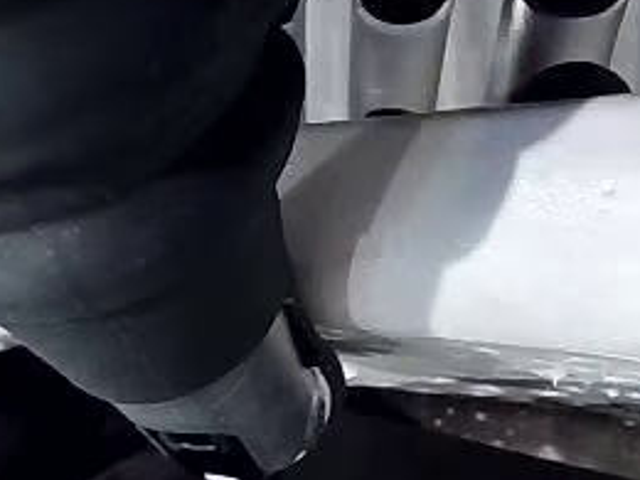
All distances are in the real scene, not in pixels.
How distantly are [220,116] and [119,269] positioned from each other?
1.5 cm

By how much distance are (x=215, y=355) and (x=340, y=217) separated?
0.074ft

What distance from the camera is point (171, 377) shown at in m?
0.073

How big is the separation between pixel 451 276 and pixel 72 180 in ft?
0.134

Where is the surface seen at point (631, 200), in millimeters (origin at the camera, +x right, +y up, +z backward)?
(29, 3, -73)

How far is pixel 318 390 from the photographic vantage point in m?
0.093

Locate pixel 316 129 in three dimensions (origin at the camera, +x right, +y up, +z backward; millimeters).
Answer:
(0, 13, -92)

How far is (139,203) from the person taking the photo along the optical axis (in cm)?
6.0

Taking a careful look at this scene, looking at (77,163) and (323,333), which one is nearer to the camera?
(77,163)

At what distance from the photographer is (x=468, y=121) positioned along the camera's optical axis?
8.3cm

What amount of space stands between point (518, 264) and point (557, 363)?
17 mm

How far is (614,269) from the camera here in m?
0.073

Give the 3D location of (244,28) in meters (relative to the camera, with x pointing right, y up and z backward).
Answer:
(-0.006, 0.016, -0.060)

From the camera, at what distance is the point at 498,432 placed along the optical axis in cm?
13.6

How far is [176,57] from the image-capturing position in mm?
55

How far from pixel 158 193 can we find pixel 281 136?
0.014 meters

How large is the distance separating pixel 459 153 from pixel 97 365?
43 millimetres

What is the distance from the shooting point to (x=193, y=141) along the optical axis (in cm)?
6.1

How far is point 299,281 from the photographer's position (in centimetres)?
8.8
